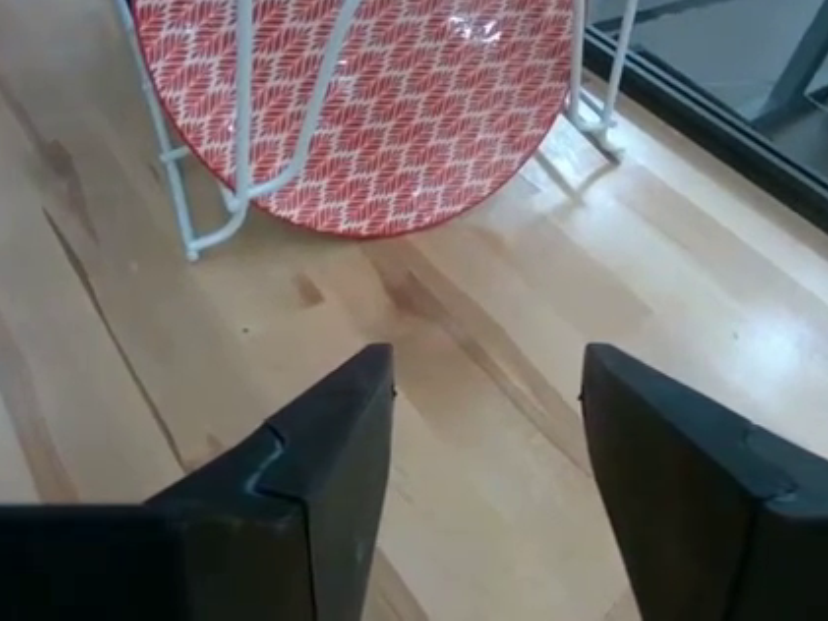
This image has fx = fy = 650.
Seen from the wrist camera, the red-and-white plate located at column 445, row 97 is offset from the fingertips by 0.014 m left.
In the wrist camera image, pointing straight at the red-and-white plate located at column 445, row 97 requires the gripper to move up.
